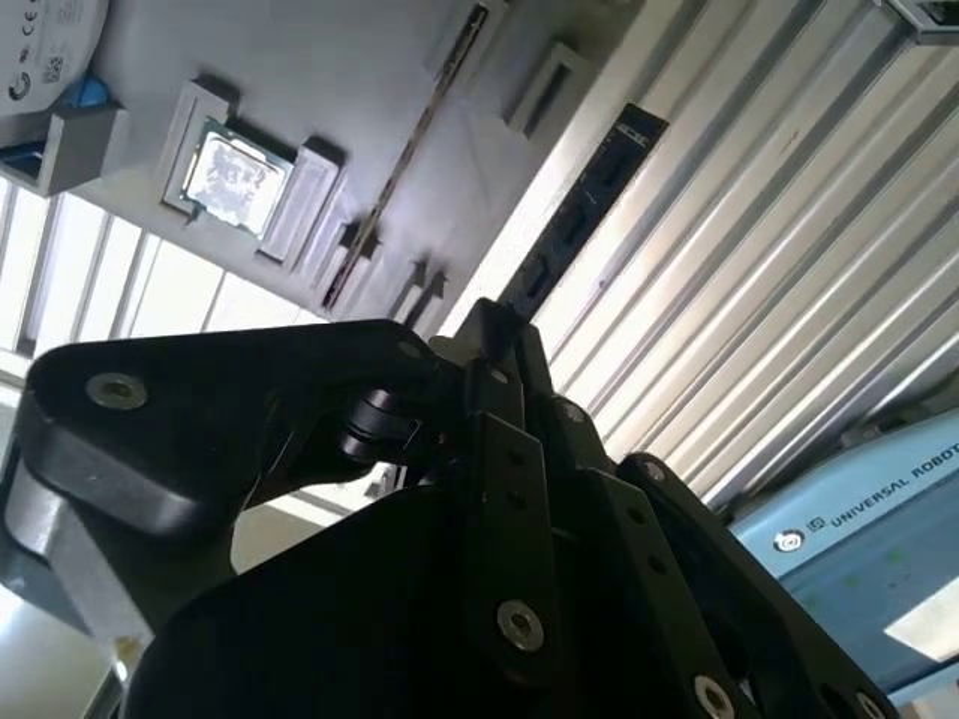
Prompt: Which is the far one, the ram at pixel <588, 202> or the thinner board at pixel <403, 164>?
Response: the thinner board

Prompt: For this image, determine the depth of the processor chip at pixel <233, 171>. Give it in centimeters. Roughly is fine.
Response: about 24 cm

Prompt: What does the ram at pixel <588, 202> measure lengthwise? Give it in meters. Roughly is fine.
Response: about 0.05 m

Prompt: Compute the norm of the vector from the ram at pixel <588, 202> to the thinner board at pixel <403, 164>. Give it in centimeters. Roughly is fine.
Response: about 14 cm

